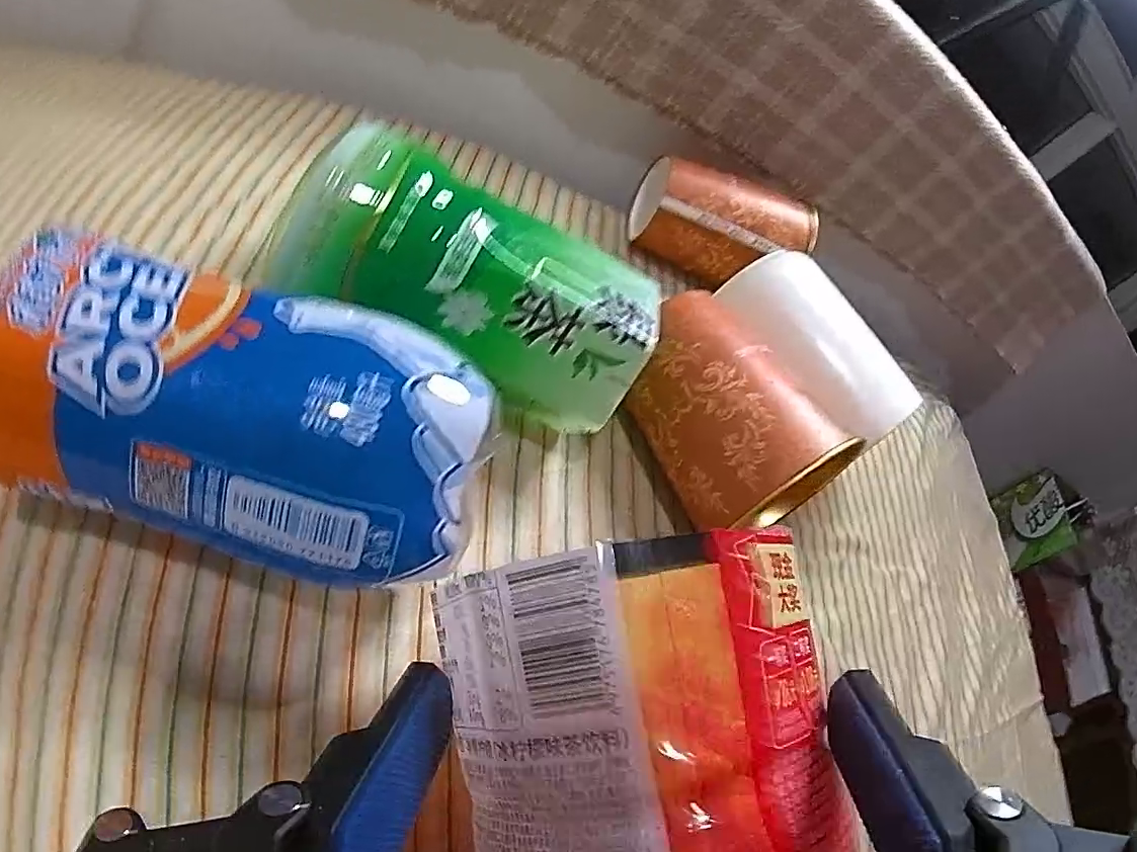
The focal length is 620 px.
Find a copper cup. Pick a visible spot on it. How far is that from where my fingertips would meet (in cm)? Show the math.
Where the fingertips would meet: at (632, 676), depth ≈ 13.1 cm
Copper cup: at (741, 447), depth ≈ 20.2 cm
Ahead = object depth - fingertip depth = 20.2 - 13.1 = 7.1 cm
Right of the fingertips ≈ 3.6 cm
Down from the fingertips ≈ -5.7 cm
Distance = √(ahead² + right² + down²) = √(7.1² + 3.6² + (-5.7)²) = 9.8 cm
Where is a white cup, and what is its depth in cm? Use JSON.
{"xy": [786, 296], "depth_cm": 25.6}
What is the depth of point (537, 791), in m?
0.097
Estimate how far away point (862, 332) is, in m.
0.262
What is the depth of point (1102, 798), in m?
0.935
